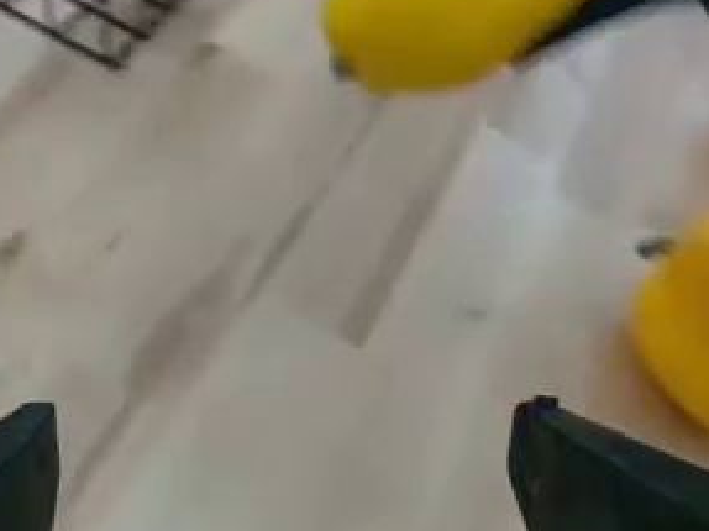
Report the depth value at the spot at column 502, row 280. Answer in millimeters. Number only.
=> 350
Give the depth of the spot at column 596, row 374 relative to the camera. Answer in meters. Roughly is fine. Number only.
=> 0.34
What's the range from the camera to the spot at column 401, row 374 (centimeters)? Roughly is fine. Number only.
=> 30
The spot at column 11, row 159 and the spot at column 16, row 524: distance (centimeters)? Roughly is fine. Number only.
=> 25
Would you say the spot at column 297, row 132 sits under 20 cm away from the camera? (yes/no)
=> No.
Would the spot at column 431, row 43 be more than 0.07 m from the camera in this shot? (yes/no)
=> Yes.
